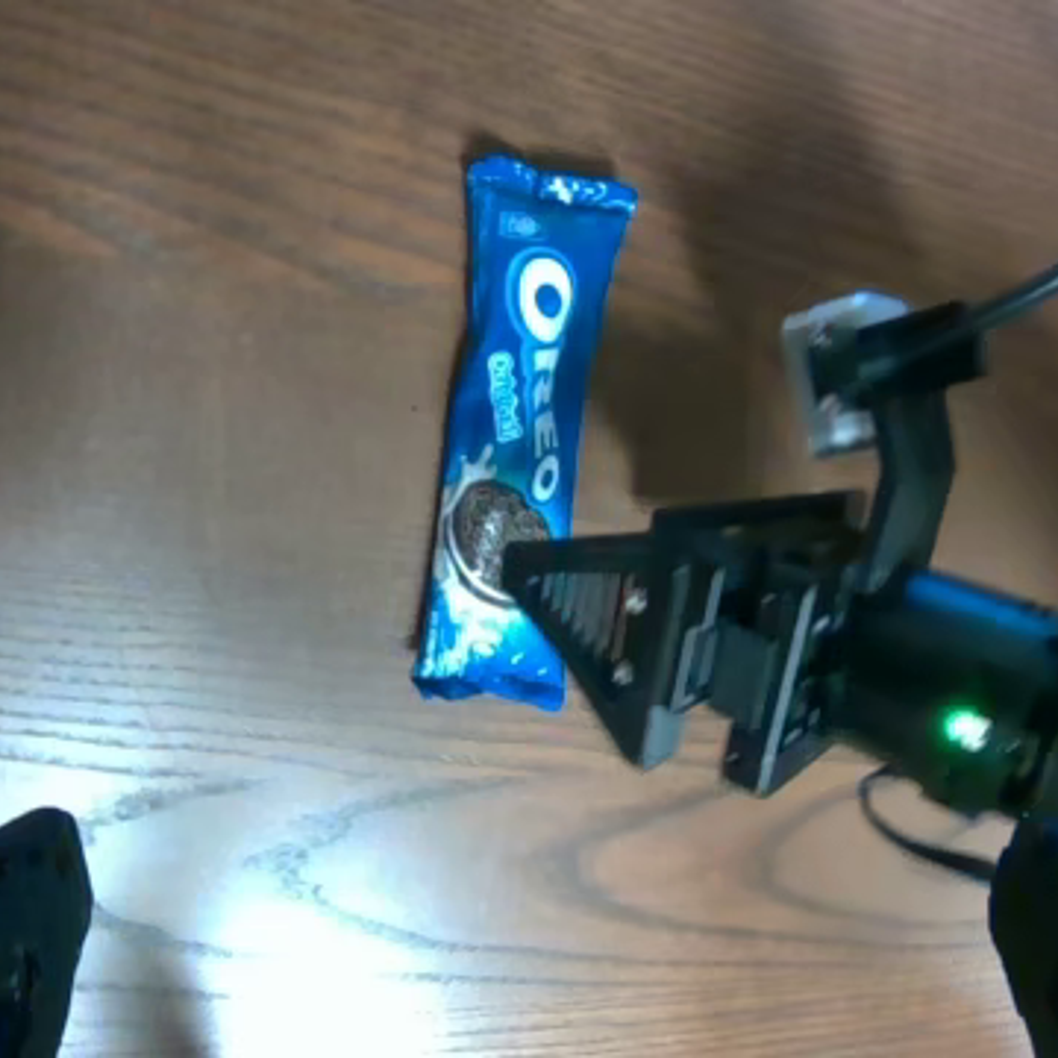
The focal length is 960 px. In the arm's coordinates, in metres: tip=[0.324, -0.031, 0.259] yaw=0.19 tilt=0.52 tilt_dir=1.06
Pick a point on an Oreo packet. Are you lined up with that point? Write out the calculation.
Oreo packet: pixel (548, 218)
Going straight down, the gripper lands at: (275, 573)
Gap right in the picture ~ 0.093 m
Gap up in the picture ~ 0.128 m
Picture right, in the arm's axes = (cos(yaw), sin(yaw)) = (cos(0.19), sin(0.19)) = (0.982, 0.189)
Picture up, in the arm's axes = (-sin(yaw), cos(yaw)) = (-0.189, 0.982)
Move = gap right * picture right + gap up * picture up = 0.093 * (0.982, 0.189) + 0.128 * (-0.189, 0.982) = (0.067, 0.143) m
Goal = tip + move = (0.324, -0.031) + (0.067, 0.143) = (0.391, 0.112) m
Distance to move = sqrt(0.067**2 + 0.143**2) = 0.158 m
Lined up (within 0.02 m)? 0.158 >= 0.02, so no
